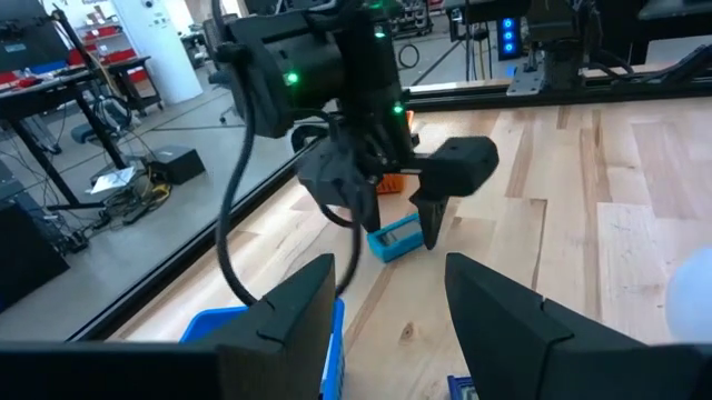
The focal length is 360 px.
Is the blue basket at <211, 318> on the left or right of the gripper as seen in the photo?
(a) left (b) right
(a)
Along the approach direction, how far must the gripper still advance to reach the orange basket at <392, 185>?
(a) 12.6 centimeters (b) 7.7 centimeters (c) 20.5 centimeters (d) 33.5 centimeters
(d)
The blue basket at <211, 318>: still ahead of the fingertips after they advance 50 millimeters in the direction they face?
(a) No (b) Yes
(b)
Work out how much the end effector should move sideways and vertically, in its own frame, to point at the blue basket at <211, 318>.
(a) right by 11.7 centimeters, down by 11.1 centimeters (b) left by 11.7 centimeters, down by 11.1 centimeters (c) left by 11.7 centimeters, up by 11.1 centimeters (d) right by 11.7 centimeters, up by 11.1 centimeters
(b)
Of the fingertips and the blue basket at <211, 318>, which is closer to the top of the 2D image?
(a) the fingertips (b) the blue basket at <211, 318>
(a)
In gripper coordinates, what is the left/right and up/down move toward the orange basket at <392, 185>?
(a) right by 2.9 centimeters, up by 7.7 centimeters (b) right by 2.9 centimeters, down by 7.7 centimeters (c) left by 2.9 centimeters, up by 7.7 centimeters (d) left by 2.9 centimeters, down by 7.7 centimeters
(b)
